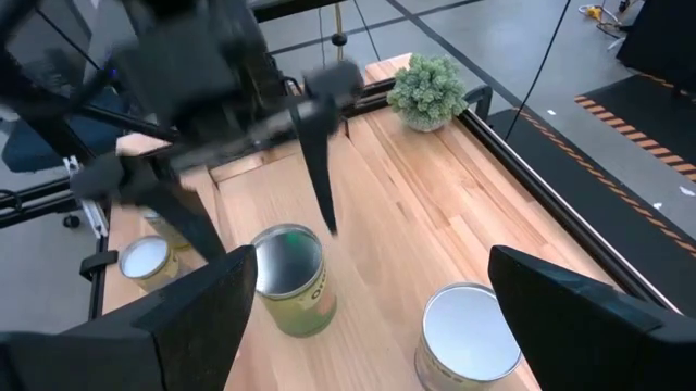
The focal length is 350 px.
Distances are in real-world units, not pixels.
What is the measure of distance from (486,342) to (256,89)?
212mm

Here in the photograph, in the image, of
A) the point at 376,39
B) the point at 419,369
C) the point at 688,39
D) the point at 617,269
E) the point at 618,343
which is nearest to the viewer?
the point at 618,343

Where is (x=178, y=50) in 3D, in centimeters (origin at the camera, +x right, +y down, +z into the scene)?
(-7.6, -6.8, 16.1)

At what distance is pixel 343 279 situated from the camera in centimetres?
37.4

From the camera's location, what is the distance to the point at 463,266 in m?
0.533

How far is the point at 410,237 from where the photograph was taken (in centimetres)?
40.1

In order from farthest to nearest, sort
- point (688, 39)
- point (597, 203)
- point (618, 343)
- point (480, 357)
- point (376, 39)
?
point (376, 39)
point (688, 39)
point (597, 203)
point (480, 357)
point (618, 343)

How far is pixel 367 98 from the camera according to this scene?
811 mm

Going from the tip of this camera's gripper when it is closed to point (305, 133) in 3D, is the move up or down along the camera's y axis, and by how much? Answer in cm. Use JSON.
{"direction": "up", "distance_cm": 5.9}

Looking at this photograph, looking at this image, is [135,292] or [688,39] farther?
[688,39]

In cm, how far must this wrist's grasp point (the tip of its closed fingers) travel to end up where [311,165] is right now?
12.3

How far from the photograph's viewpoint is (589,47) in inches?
96.11

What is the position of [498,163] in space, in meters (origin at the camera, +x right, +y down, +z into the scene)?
(0.290, -0.066, 0.662)

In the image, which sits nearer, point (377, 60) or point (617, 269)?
point (617, 269)

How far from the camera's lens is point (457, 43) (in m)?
2.636

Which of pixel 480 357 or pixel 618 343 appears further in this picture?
pixel 480 357

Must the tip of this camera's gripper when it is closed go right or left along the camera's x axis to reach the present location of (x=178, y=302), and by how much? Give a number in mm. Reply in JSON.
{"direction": "left", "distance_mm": 43}

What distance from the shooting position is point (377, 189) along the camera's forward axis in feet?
1.486

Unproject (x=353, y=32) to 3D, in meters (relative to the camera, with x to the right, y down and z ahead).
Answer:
(0.077, -1.365, 2.878)

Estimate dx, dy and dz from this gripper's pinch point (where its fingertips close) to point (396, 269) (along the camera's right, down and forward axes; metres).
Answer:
(0.045, 0.058, 0.267)

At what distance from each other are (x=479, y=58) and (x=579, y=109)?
785mm

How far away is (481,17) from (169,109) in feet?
10.846

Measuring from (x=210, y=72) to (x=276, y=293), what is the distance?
16.5 centimetres

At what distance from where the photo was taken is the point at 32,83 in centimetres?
52.3

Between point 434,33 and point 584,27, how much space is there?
3.629ft

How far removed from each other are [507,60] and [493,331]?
8.746 feet

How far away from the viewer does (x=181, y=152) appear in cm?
22.0
